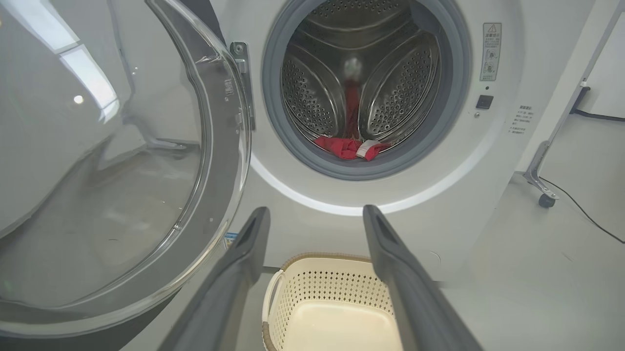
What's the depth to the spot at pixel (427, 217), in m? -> Roughly 0.458 metres
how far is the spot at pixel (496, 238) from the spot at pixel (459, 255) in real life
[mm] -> Roughly 454 millimetres
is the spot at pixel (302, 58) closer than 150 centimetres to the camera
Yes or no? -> Yes
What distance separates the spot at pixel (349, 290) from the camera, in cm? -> Roughly 51.5 centimetres
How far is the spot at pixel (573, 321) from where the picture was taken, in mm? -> Roughly 608 millimetres
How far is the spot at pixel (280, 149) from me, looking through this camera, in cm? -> Roughly 42.7 centimetres
